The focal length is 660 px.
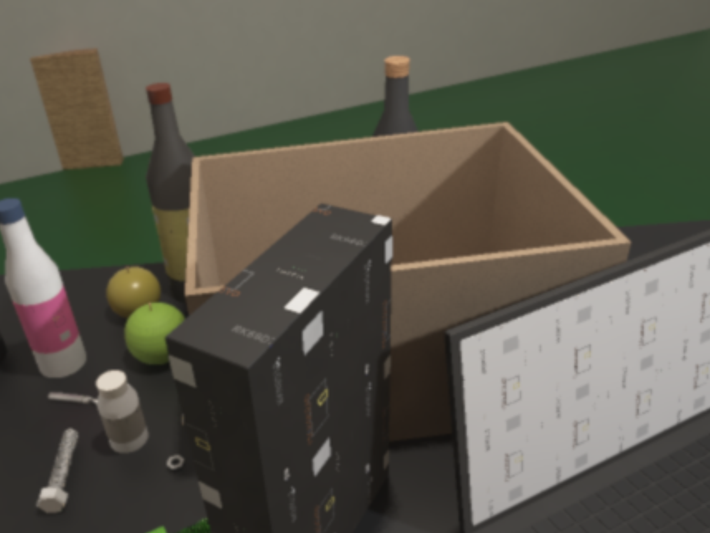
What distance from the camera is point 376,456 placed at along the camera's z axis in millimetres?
622

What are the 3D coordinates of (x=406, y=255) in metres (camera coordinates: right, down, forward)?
(0.070, -0.015, 0.940)

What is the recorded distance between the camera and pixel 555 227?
0.748m

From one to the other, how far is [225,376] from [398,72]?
556 mm

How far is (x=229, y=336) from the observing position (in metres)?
0.393

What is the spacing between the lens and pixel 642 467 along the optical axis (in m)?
0.668

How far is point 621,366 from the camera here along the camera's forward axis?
2.077 ft

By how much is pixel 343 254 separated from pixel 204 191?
16.30 inches

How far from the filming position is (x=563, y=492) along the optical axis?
642mm

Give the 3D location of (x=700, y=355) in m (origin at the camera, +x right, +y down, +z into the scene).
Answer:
(0.338, 0.088, 0.687)

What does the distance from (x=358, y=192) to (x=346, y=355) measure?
0.411m

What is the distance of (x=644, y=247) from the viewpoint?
1.025 m

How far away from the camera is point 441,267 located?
0.598 m

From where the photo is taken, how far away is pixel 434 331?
638 mm

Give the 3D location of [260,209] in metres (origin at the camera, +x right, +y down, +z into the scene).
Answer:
(-0.124, -0.075, 0.859)
